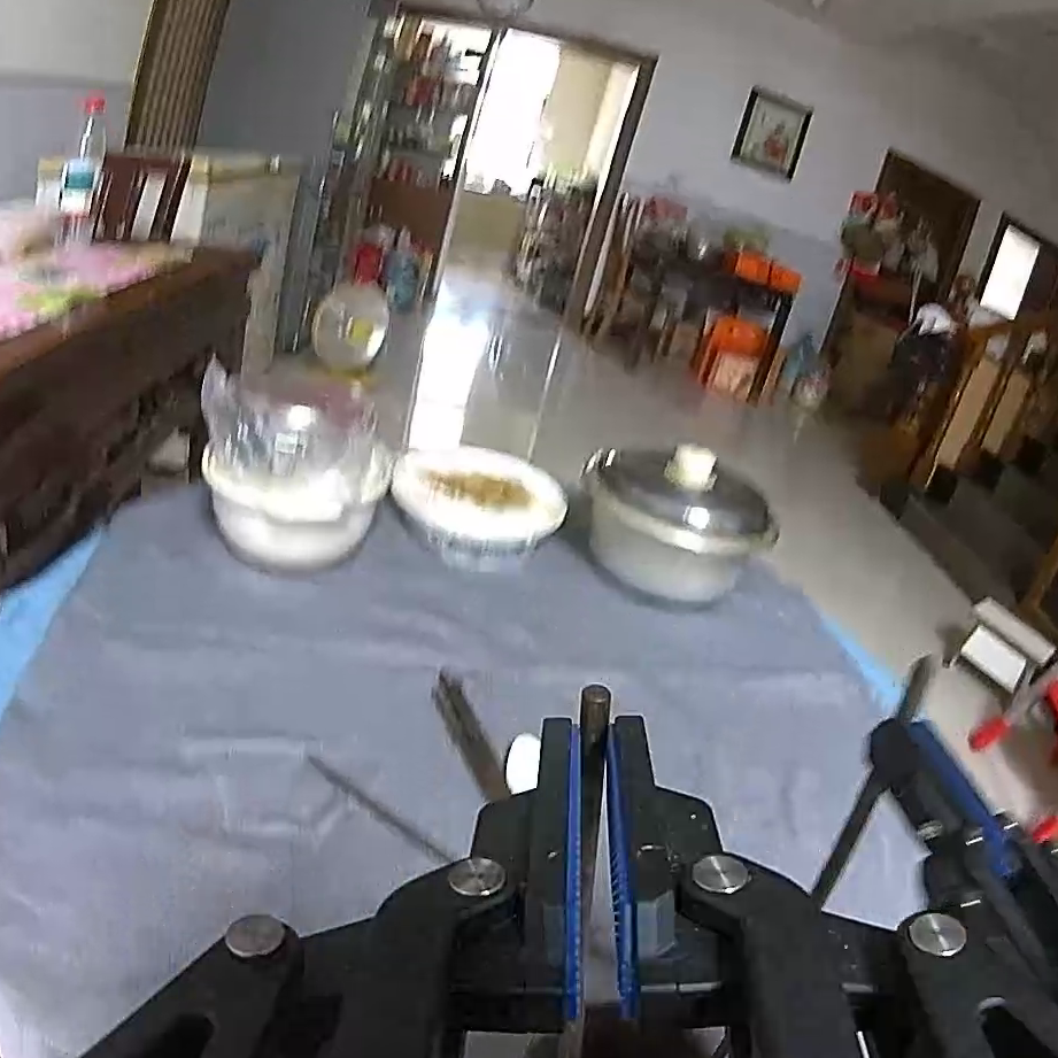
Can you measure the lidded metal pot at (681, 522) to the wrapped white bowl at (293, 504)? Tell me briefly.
Approximately 36.0 centimeters.
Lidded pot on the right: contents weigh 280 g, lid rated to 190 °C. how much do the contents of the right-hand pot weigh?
280 g
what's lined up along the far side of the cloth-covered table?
pot with clear plastic, bowl of food, lidded pot
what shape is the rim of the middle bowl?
round
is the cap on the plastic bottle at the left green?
No, the bottle's cap is red.
